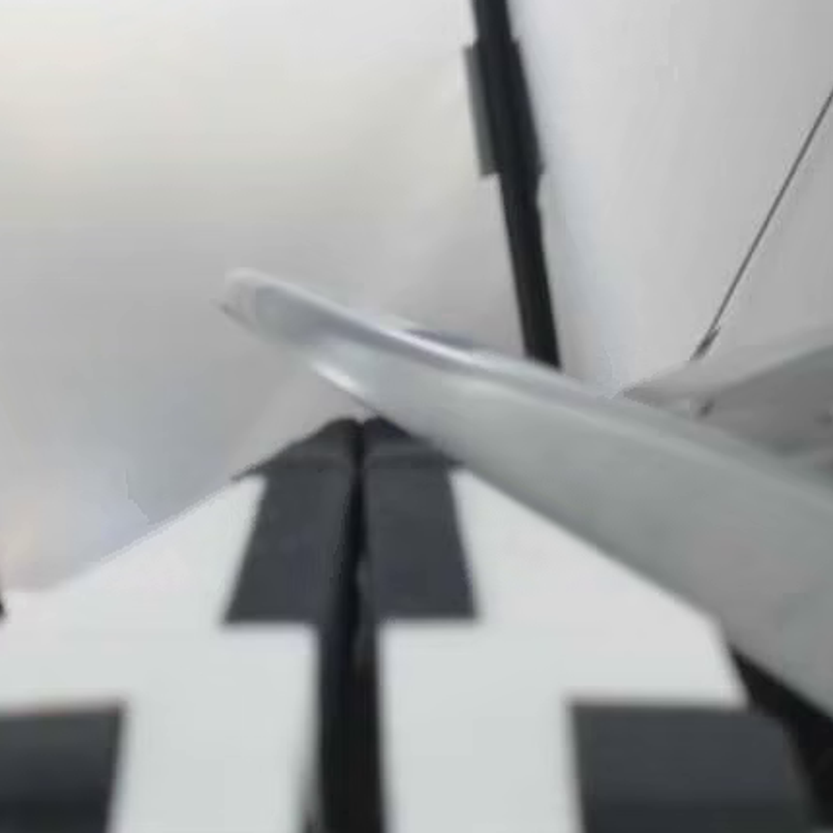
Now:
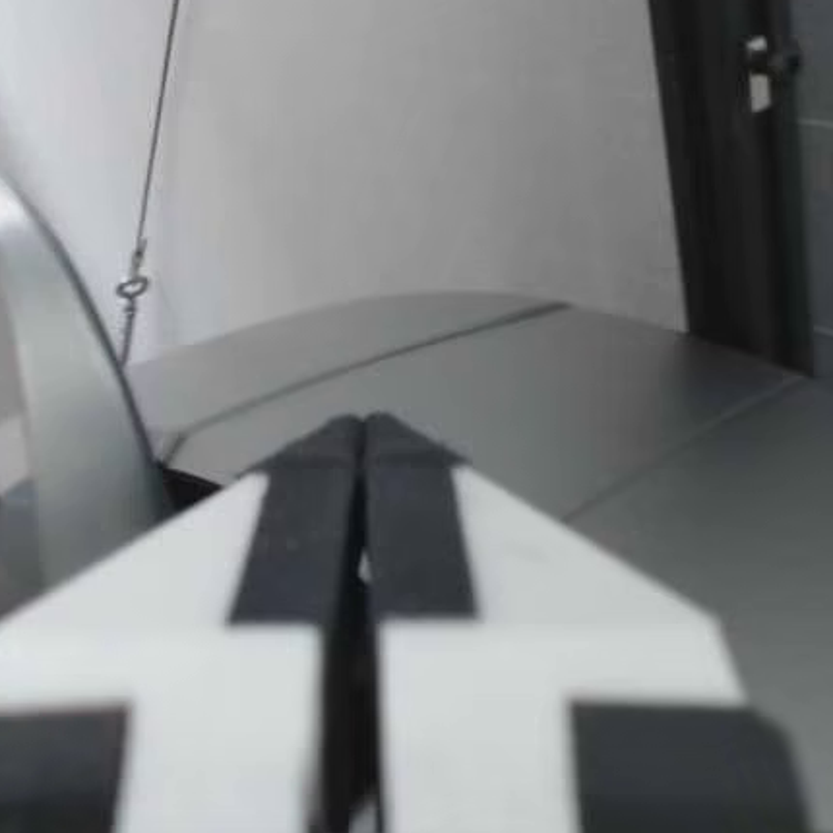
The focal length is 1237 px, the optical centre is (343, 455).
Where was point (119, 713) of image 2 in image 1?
on the gripper
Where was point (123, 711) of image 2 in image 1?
on the gripper
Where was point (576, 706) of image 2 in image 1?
on the gripper
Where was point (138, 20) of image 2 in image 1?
[769, 113]
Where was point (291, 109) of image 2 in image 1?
out of view
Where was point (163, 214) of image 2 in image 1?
[742, 302]
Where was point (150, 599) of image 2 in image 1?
on the gripper
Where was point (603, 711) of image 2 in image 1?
on the gripper
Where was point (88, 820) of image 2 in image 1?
on the gripper
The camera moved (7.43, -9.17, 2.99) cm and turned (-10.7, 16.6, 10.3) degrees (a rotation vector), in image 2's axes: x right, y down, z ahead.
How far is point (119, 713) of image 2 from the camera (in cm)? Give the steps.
Match in image 1: it moves with the camera, so can't triangulate
Depth by eye ~ 6.4 cm
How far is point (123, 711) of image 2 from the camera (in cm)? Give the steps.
Match in image 1: it moves with the camera, so can't triangulate
Depth by eye ~ 6.4 cm
